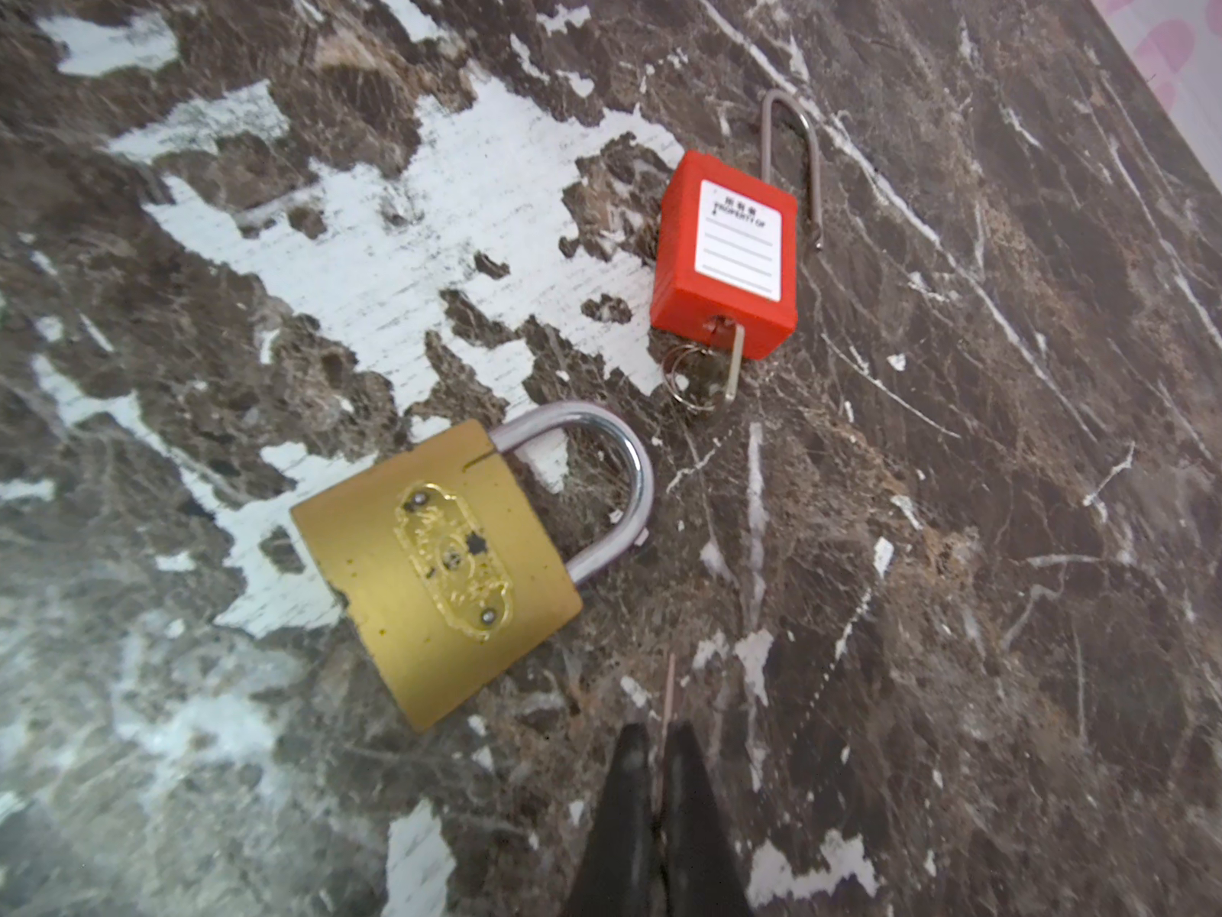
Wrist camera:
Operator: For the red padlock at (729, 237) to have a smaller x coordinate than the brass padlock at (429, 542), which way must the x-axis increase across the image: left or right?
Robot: left
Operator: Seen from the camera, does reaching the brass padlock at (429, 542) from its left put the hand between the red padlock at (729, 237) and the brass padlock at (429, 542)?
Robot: no
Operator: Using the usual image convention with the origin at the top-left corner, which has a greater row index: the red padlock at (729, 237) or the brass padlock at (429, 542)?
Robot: the brass padlock
